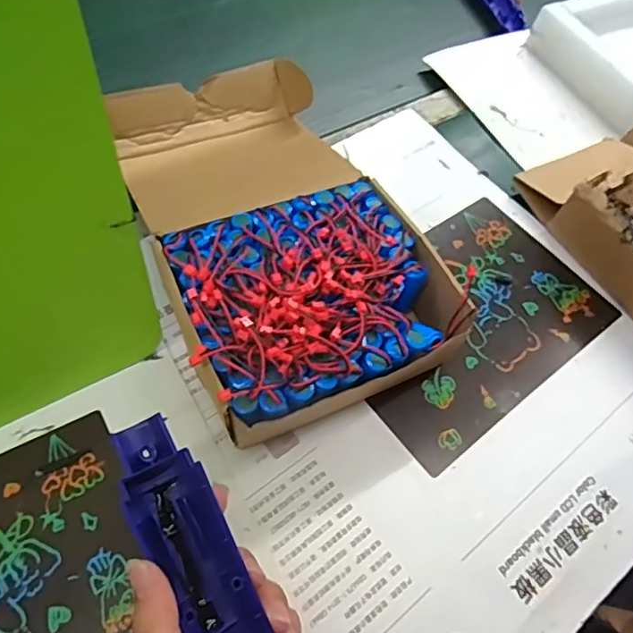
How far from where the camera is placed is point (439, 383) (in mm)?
403

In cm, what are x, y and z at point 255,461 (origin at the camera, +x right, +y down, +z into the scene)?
(-3.8, 9.0, 35.8)

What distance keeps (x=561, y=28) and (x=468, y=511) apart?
1.555 feet

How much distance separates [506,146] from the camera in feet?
1.786

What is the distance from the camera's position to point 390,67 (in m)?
0.588

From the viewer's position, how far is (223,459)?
1.164 ft

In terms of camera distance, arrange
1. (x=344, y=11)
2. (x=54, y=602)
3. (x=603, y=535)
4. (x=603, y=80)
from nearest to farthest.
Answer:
(x=54, y=602) < (x=603, y=535) < (x=603, y=80) < (x=344, y=11)

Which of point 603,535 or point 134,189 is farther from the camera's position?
point 134,189

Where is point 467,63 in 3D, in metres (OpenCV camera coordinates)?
(0.151, -0.254, 0.585)

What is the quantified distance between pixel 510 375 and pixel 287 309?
17.8 cm

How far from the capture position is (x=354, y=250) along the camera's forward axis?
37.4cm

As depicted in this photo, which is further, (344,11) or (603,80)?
(344,11)

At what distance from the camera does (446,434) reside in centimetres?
38.2

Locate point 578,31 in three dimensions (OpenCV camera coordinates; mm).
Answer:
(249, -272, 560)

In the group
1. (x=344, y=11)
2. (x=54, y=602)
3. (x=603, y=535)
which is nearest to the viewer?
(x=54, y=602)

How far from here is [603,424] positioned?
0.400 meters

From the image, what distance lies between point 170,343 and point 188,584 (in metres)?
0.164

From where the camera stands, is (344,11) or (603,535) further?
(344,11)

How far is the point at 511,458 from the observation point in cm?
37.8

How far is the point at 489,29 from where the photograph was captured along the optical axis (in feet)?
2.092

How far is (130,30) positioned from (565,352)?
51.6cm

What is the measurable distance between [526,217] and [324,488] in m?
0.290

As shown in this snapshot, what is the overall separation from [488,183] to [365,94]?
0.151 m
